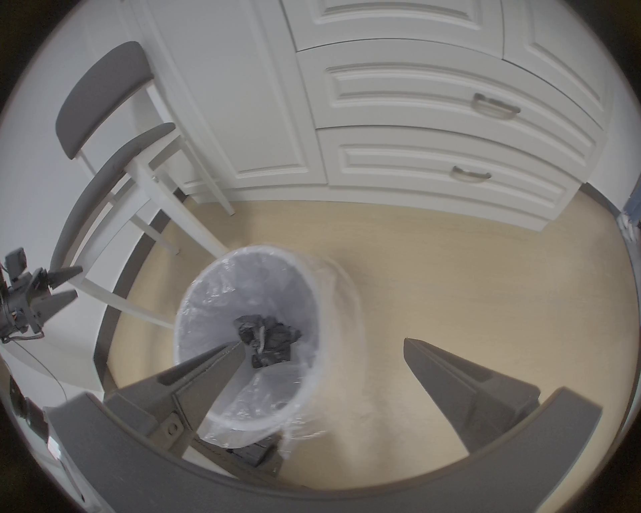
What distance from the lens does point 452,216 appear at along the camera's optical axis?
1.512 ft

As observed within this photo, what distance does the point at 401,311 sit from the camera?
371 millimetres

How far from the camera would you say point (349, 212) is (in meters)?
0.557

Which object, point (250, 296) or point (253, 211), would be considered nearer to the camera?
point (250, 296)

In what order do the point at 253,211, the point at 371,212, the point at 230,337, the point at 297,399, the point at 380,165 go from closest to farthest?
the point at 297,399
the point at 230,337
the point at 380,165
the point at 371,212
the point at 253,211

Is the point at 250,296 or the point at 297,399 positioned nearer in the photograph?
the point at 297,399

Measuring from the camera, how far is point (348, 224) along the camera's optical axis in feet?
1.744

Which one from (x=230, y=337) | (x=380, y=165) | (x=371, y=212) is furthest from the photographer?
(x=371, y=212)

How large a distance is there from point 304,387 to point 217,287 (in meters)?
0.195

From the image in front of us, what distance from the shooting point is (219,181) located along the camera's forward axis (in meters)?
0.619

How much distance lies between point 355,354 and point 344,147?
0.499 meters

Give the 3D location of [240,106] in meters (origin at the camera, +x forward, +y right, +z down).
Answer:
(0.338, -0.210, -0.394)

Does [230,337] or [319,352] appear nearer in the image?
[319,352]

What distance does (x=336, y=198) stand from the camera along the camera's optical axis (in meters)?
0.575

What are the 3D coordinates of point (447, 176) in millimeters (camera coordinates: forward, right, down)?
(366, 332, -211)

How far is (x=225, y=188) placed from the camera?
2.143 feet

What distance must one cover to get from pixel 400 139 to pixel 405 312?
0.403 meters

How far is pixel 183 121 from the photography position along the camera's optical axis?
14.93 inches

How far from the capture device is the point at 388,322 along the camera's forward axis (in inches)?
14.43

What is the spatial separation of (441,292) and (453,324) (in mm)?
82

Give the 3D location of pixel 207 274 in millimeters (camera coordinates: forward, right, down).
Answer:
(235, -172, 27)

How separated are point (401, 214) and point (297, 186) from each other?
14.07 inches

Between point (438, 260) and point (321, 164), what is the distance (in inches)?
16.49
